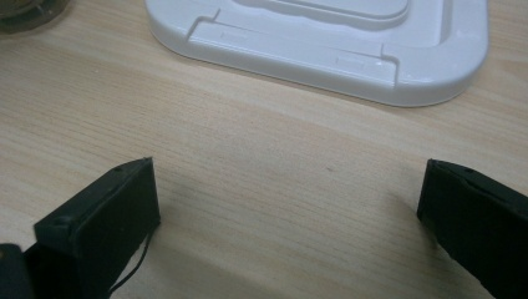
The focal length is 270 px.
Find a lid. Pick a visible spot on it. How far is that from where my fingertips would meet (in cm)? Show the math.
Where the fingertips would meet: at (284, 165), depth ≈ 11.2 cm
Lid: at (324, 37), depth ≈ 12.8 cm
Forward = object depth - fingertip depth = 12.8 - 11.2 = 1.6 cm
Right of the fingertips ≈ 2.0 cm
Down from the fingertips ≈ -5.9 cm
Distance = √(forward² + right² + down²) = √(1.6² + 2.0² + (-5.9)²) = 6.4 cm
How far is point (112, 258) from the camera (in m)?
0.06
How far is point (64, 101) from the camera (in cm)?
12.0
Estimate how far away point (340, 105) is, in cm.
11.8
